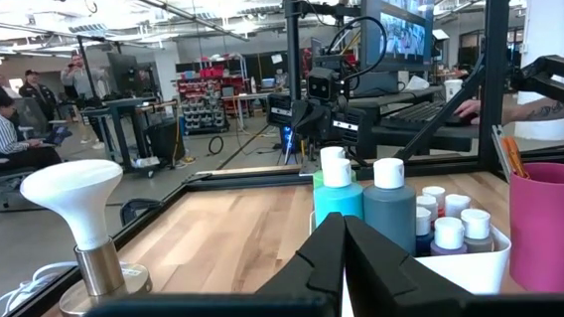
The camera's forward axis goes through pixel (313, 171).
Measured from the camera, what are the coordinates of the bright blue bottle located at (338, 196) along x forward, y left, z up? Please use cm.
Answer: 29.0, -2.2, -2.3
